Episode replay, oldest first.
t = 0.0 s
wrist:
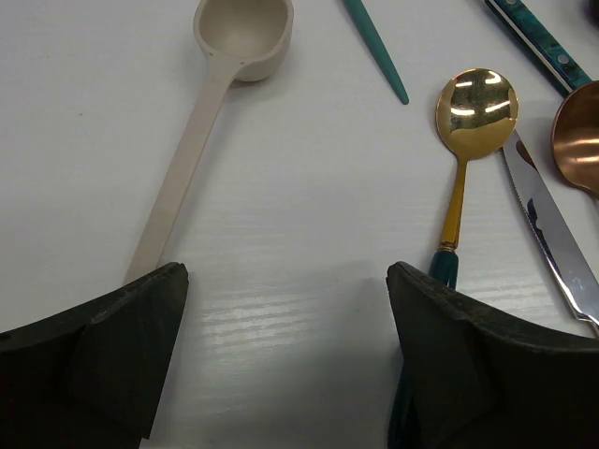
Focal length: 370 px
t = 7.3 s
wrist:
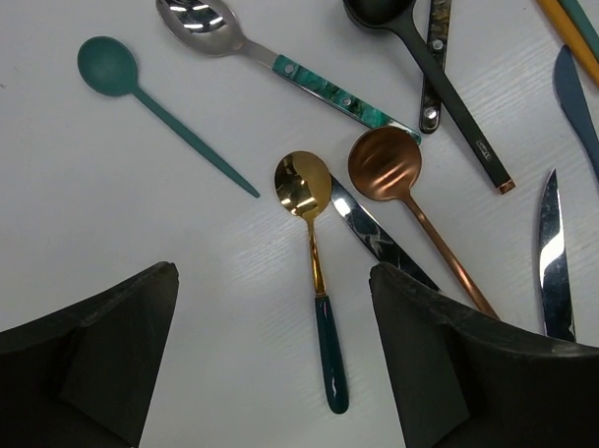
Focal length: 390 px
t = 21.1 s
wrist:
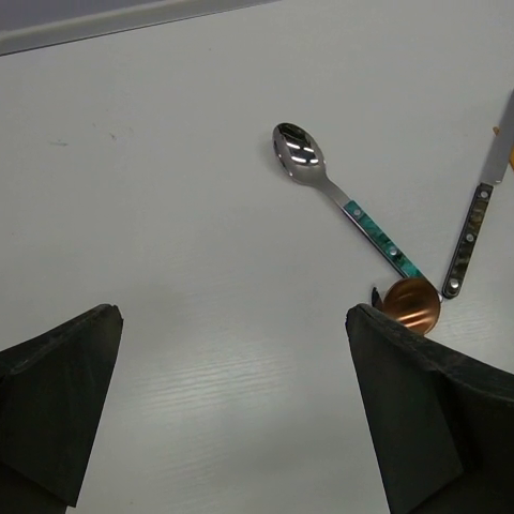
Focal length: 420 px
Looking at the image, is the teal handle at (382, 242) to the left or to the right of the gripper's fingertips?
right
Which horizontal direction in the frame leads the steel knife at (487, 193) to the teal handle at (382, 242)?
left
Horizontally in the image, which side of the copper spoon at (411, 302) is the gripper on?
left
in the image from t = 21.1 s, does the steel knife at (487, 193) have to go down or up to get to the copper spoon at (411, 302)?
down
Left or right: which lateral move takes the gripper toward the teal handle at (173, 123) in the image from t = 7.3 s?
left
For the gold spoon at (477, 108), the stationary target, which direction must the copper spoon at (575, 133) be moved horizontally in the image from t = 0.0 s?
left
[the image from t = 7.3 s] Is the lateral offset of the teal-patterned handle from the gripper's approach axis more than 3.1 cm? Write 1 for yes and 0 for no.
0
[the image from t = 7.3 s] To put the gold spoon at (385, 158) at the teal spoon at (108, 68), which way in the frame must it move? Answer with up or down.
up
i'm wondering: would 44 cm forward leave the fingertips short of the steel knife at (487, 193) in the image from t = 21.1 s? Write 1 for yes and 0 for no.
0
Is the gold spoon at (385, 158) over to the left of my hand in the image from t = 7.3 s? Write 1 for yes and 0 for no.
0
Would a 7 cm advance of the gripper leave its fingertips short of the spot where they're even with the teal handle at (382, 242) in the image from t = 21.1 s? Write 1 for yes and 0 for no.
1
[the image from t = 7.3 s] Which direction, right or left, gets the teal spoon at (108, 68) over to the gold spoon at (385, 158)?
right
